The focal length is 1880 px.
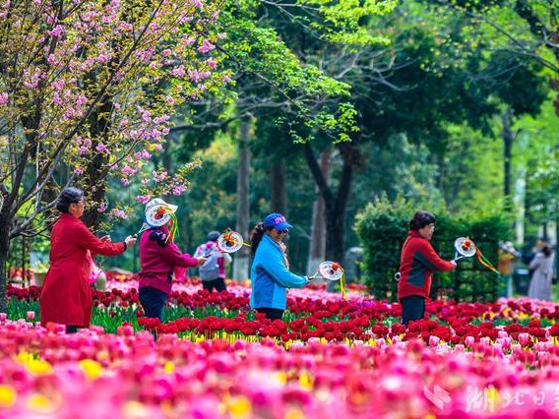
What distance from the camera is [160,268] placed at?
19.3 meters

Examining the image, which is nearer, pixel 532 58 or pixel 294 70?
pixel 294 70

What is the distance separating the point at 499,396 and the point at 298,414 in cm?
285

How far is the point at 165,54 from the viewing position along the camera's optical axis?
70.8 feet

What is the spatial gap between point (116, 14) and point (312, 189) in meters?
55.9

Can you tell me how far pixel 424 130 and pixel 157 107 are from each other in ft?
92.6

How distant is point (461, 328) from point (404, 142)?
5703 centimetres

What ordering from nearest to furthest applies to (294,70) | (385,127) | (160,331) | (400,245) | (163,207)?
(160,331)
(163,207)
(294,70)
(400,245)
(385,127)

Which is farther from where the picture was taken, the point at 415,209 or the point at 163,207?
the point at 415,209

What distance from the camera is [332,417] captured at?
7.20 meters

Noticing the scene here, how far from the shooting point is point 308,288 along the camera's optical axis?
4312 centimetres

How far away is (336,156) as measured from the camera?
66594mm

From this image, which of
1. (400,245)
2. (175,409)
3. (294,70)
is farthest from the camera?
(400,245)

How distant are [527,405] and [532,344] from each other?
8694mm

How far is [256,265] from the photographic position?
20.0 meters

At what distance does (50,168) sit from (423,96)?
27568mm

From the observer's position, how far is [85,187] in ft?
75.7

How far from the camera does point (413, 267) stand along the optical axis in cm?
2141

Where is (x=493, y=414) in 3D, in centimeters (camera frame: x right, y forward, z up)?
(97, 854, -93)

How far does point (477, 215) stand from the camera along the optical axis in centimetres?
4042

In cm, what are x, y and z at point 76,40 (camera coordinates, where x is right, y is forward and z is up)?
(-220, 2028, 182)

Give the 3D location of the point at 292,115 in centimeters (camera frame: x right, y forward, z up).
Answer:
(29, 4157, 208)

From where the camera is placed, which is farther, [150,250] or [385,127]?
[385,127]
